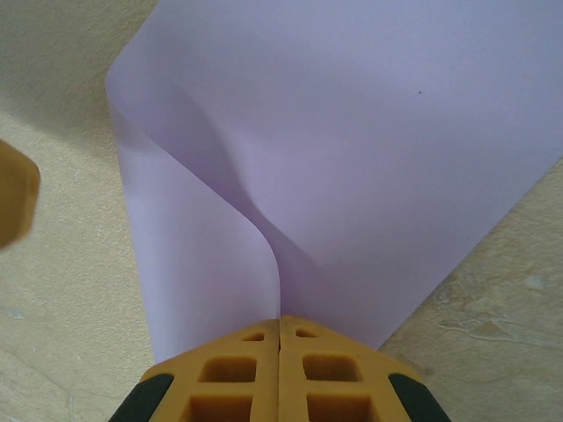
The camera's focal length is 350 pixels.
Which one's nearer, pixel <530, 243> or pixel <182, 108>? pixel <530, 243>
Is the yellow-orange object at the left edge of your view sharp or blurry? It looks blurry.
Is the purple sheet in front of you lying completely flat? No, part of it is curled over.
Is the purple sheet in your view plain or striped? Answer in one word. Plain
